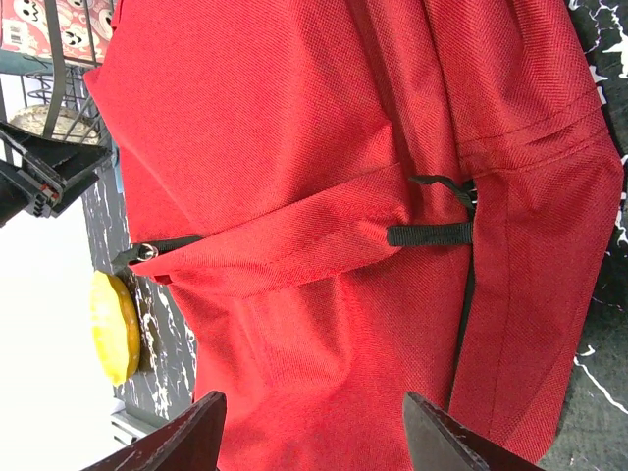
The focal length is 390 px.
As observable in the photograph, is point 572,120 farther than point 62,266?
No

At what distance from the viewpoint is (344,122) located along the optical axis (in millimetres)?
175

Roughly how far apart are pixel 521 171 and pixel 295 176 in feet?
0.333

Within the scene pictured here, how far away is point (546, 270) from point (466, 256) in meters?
0.036

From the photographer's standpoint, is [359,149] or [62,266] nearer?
[359,149]

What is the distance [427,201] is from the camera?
18.8cm

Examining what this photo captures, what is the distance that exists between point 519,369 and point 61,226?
0.815m

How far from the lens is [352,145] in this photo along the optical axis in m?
0.182

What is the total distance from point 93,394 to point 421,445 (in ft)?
2.921

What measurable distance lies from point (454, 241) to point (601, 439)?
0.132 m

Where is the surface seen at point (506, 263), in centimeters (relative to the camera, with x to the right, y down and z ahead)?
(8.9, 1.1, 18.0)

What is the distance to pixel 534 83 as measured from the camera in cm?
15.4

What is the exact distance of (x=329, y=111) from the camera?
6.76 inches

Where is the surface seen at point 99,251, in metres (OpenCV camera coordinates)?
(-0.419, 0.023, 0.732)

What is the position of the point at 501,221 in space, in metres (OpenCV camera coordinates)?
(0.085, -0.009, 0.177)

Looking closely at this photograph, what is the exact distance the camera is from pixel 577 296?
0.169 meters

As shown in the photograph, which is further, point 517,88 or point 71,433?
point 71,433

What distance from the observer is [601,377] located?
0.190 m

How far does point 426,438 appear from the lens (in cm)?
9.6

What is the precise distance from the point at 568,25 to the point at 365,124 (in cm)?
8.5

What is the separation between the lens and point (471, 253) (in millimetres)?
196
